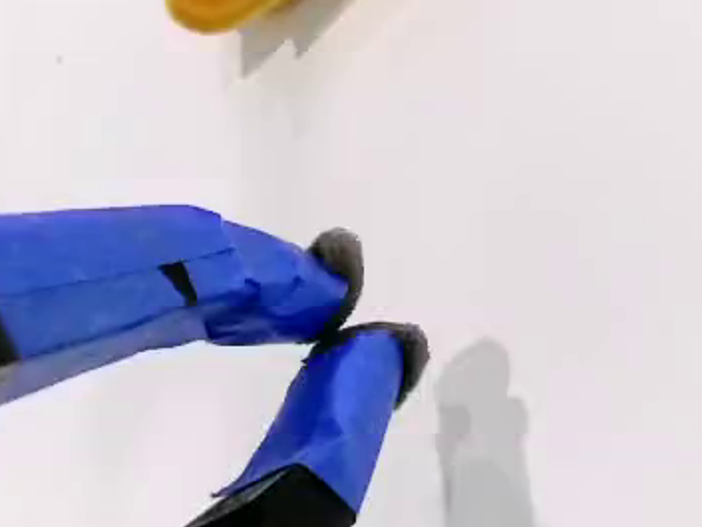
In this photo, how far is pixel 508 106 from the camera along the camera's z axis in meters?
0.19

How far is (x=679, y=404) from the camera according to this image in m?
0.14

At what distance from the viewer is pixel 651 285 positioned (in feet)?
0.50

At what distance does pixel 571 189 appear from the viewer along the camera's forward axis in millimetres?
171

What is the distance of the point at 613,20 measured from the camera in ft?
0.56

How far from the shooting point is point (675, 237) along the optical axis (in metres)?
0.15

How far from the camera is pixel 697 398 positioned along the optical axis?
14.1cm

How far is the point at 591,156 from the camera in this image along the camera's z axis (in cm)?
16.8
